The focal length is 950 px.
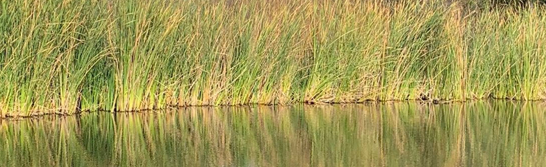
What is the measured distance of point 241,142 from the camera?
6677 mm

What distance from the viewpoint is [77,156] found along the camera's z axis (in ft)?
19.2

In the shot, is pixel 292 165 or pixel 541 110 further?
pixel 541 110

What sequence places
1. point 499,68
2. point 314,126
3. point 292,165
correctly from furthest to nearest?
point 499,68
point 314,126
point 292,165

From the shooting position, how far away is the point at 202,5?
9137 millimetres

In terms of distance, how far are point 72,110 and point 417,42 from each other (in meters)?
4.12

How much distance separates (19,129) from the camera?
7095mm

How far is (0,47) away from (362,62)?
4107mm

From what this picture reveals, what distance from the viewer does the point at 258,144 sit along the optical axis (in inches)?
261

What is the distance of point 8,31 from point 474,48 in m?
5.52

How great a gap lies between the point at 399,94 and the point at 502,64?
1.48 m

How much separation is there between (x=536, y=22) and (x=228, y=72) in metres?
4.18

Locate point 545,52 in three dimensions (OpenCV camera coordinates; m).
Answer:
(3.22, -0.37, 11.24)

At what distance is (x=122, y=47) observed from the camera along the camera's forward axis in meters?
8.23

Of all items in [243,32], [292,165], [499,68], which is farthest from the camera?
[499,68]

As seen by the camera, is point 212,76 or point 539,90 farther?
point 539,90

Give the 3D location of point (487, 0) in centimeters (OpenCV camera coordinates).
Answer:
(297, -114, 1312)

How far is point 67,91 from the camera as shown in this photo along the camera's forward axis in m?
8.10

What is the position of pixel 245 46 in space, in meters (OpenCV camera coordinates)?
(-0.26, -0.36, 9.22)

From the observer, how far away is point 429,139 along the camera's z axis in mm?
7195

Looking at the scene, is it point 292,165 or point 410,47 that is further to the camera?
point 410,47

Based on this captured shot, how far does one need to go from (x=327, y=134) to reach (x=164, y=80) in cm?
205

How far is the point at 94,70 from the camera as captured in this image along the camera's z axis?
8293 mm
